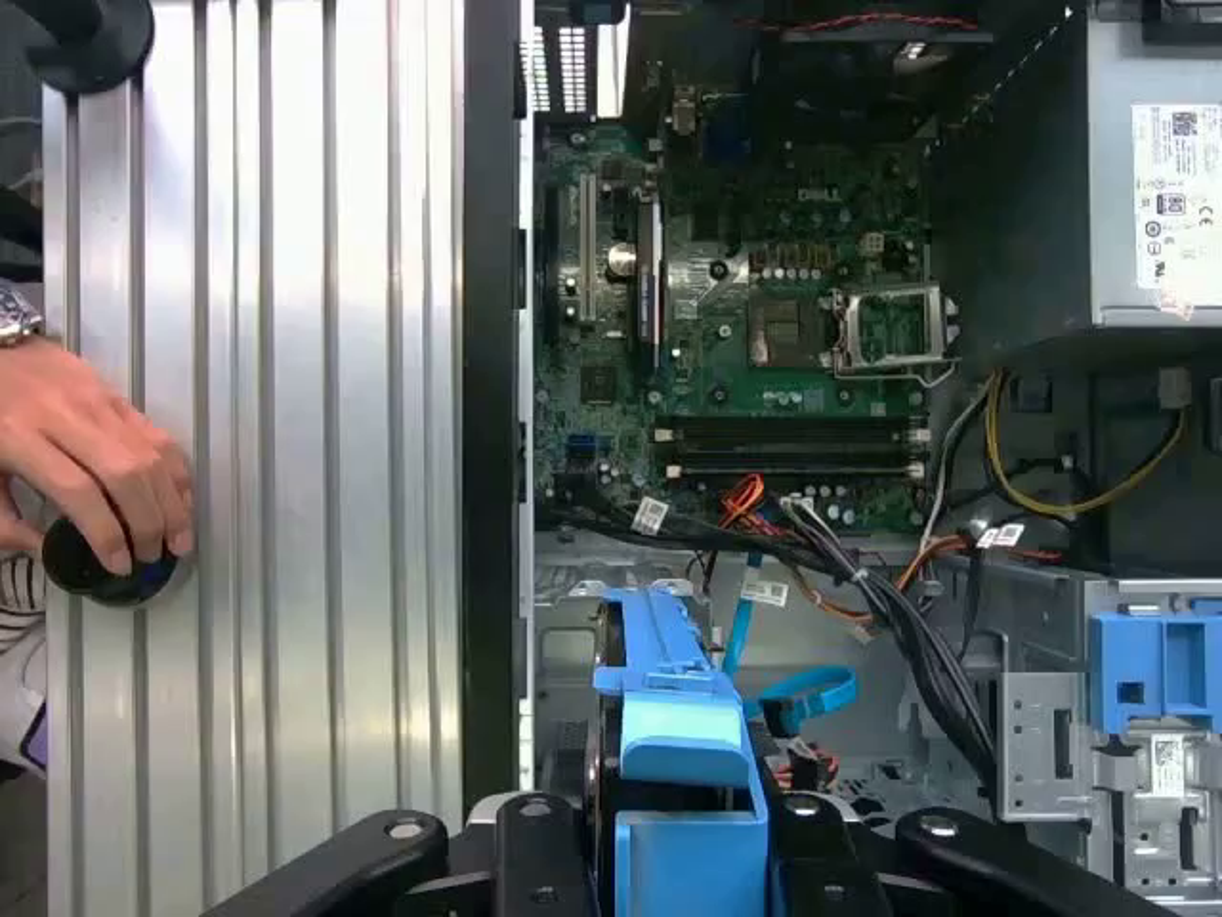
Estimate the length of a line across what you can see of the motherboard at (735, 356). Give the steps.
Actual span ≈ 20.2 cm
Opposite edges: (726, 488), (749, 154)
Span in pixels = √((749 − 726)² + (488 − 154)²) = 335 px
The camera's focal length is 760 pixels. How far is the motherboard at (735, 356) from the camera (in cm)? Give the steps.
Distance from the camera = focal length × actual span ÷ span in pixels = 760 × 20.2 ÷ 335 = 45.8 cm
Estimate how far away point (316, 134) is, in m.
0.468
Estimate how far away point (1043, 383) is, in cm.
46.4
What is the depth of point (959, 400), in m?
0.463
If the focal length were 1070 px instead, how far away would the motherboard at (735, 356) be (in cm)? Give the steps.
Distance from the camera = focal length × actual span ÷ span in pixels = 1070 × 20.2 ÷ 335 = 64.5 cm
